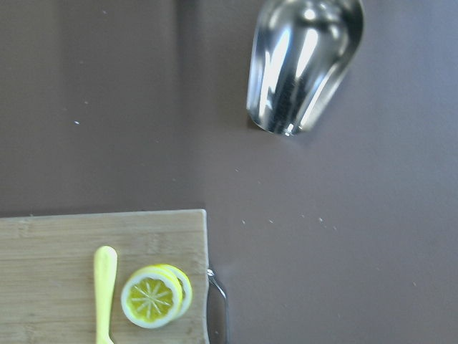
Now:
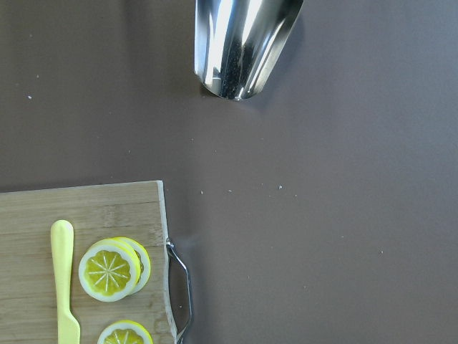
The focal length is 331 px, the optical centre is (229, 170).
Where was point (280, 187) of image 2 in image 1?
[320, 219]
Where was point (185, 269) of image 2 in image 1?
[224, 296]
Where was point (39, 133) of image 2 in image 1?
[84, 157]
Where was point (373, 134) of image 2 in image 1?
[411, 173]
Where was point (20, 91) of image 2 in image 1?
[68, 116]
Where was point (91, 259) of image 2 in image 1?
[134, 286]
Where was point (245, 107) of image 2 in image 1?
[289, 140]
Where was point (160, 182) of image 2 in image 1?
[204, 211]
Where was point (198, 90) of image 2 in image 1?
[245, 123]
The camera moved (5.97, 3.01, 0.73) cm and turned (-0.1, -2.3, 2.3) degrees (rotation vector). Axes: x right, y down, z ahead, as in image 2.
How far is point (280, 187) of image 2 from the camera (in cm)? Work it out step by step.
Match in image 1: (320, 219)
Lens distortion: small
With the camera's turn undone = (320, 219) rotated by (0.1, 2.3, -2.3) degrees = (336, 215)
Disparity in x = 336 - 280 = 56 px
Pixels from centre = 336 - 229 = 107 px
Depth = (focal length · move right - pixels from centre · move ahead) / disparity = (331 · 5.97 - 107 · 0.73) / 56 = (1976.07 - 78.11) / 56 = 1897.96 / 56 = 33.9 cm
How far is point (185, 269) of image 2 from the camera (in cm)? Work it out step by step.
Match in image 1: (224, 296)
Lens distortion: small
With the camera's turn undone = (224, 296) rotated by (0.1, 2.3, -2.3) degrees = (242, 295)
Disparity in x = 242 - 185 = 57 px
Pixels from centre = 242 - 229 = 13 px
Depth = (focal length · move right - pixels from centre · move ahead) / disparity = (331 · 5.97 - 13 · 0.73) / 57 = (1976.07 - 9.49) / 57 = 1966.58 / 57 = 34.5 cm
